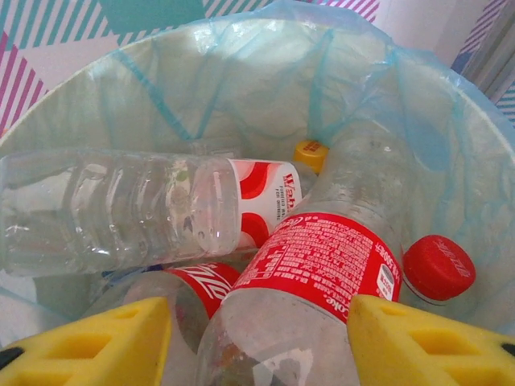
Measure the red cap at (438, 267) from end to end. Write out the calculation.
True span ≈ 3.0 cm
Edges: (415, 291), (459, 247)
Span in the image = √((459 - 415)² + (291 - 247)²) = 62 px
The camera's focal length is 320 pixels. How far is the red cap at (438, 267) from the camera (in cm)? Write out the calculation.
Depth = focal length · true span / span in the image = 320 · 3.0 / 62 = 15.5 cm
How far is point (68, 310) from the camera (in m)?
0.183
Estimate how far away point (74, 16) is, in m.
0.274
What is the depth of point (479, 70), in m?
0.398
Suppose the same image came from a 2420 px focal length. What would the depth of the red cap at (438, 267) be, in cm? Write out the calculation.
Depth = focal length · true span / span in the image = 2420 · 3.0 / 62 = 117.1 cm
